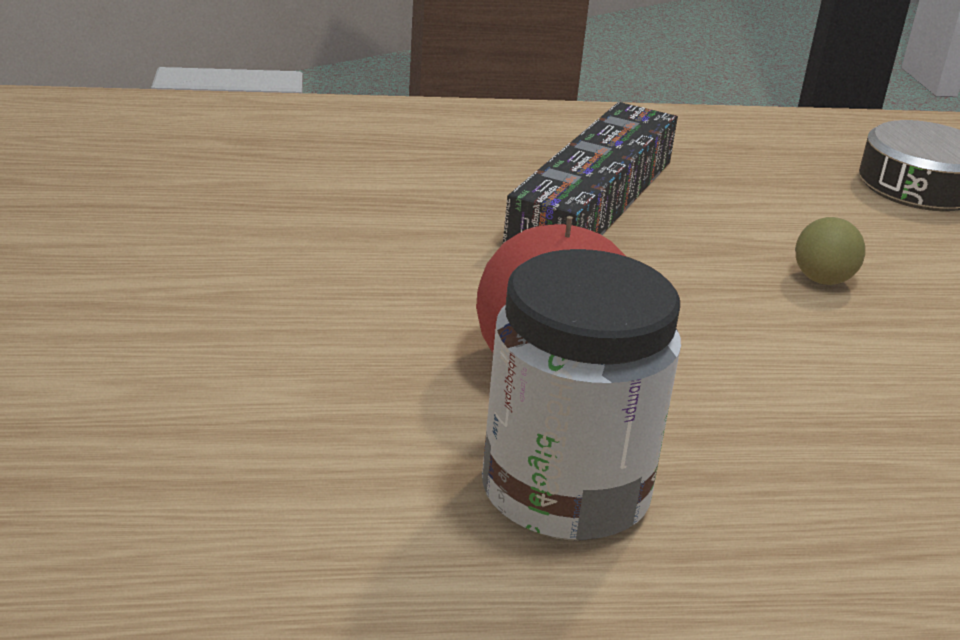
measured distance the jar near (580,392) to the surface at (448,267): 25 centimetres
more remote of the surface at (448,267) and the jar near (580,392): the surface at (448,267)
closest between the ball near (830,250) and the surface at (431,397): the surface at (431,397)
